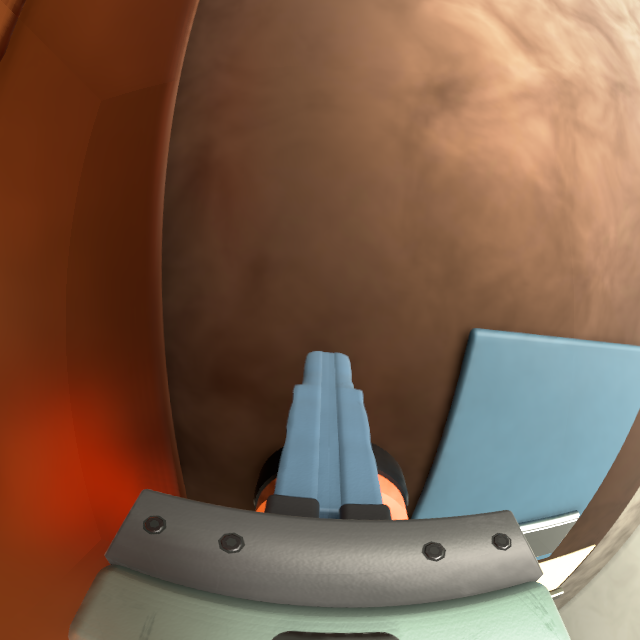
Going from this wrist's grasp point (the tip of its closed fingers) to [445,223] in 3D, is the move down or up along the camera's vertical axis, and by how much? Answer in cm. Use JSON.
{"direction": "up", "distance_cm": 7.9}

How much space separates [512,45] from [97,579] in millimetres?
291

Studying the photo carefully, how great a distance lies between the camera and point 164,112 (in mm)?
113

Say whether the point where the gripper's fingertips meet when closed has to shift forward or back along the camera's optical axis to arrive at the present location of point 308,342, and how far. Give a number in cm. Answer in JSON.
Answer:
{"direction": "forward", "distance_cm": 2.3}

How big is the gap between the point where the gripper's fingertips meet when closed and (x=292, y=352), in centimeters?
3.3

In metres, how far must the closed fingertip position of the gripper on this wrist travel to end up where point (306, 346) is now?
0.028

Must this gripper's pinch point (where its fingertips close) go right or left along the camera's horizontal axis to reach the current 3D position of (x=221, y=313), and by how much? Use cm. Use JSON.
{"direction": "left", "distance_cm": 6.2}

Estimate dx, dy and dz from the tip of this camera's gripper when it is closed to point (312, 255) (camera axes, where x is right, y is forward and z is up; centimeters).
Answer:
(-0.8, 0.9, 6.0)

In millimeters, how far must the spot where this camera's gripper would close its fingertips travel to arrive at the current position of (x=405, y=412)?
72

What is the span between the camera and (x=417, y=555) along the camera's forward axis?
4.6cm

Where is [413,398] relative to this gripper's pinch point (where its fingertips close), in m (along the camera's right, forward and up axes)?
(0.056, 0.032, -0.026)

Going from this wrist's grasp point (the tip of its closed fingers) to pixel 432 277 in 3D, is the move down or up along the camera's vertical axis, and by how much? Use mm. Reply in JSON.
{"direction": "up", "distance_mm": 49}

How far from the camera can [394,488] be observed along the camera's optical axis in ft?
0.603

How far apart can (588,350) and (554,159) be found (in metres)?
0.134

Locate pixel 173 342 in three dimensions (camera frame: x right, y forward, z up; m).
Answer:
(-0.094, 0.193, -0.014)

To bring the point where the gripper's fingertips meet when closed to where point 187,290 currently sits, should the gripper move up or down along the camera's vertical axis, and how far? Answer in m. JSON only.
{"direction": "up", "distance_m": 0.042}

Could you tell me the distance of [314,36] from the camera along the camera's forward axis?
0.138 metres

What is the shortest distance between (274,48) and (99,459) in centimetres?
22.2

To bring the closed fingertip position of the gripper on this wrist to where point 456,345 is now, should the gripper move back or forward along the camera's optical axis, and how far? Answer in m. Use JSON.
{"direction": "forward", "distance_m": 0.021}

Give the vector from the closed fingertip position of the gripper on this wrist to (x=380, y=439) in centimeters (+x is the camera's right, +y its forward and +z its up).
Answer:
(3.8, 4.1, -5.7)
